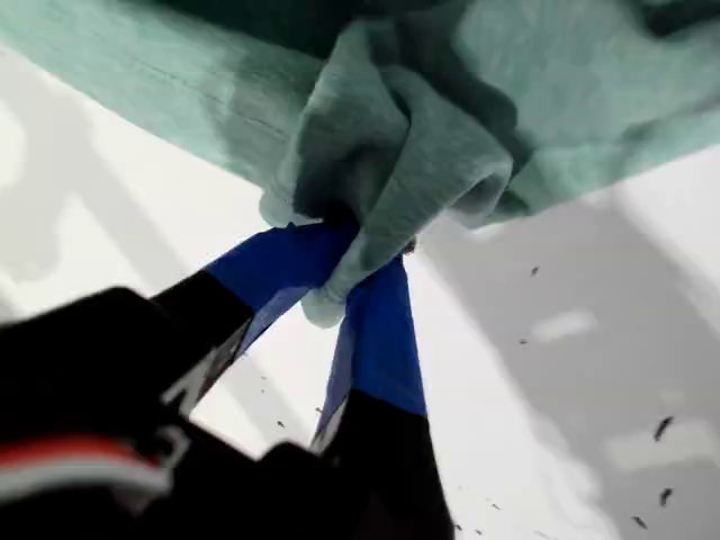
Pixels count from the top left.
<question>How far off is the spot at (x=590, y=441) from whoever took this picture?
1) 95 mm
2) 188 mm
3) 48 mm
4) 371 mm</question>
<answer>2</answer>
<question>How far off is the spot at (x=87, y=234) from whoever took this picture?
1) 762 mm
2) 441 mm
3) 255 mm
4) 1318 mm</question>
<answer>3</answer>
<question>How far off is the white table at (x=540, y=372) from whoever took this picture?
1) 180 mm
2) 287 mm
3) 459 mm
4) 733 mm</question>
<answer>1</answer>
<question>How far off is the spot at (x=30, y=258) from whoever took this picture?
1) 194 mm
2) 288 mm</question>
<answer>2</answer>
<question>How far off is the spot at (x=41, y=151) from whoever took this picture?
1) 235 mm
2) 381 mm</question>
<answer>1</answer>
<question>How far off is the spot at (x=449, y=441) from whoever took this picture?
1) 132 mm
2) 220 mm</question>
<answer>2</answer>
